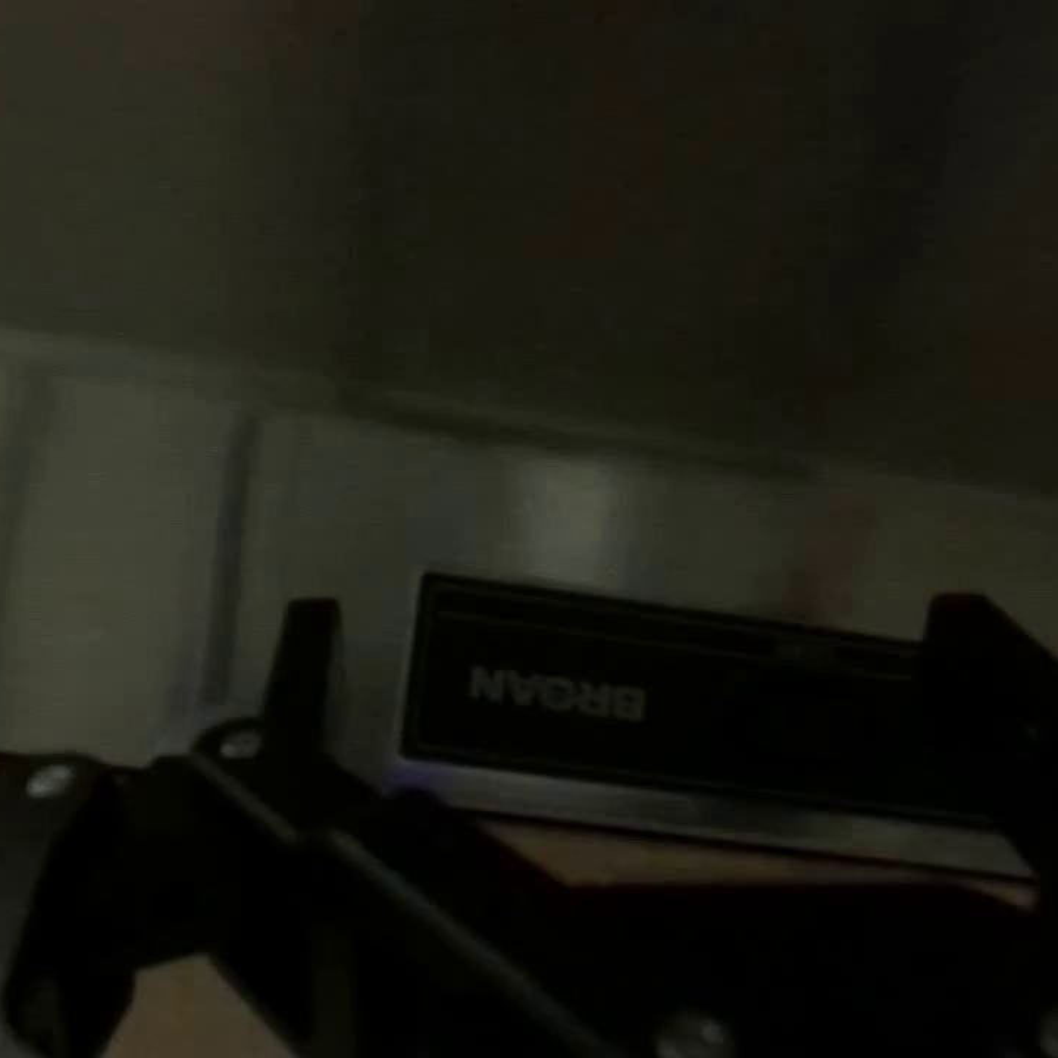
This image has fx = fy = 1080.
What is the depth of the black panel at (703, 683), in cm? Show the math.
Actual size ≈ 2.9 cm
Opposite edges: (690, 788), (712, 613)
Size in the image = sqrt((712 - 690)^2 + (788 - 613)^2) = 176 px
Depth = focal length * actual size / size in the image = 1080 * 2.9 / 176 = 17.8 cm
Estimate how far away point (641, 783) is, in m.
0.175
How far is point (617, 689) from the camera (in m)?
0.177
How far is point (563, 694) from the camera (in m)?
0.176
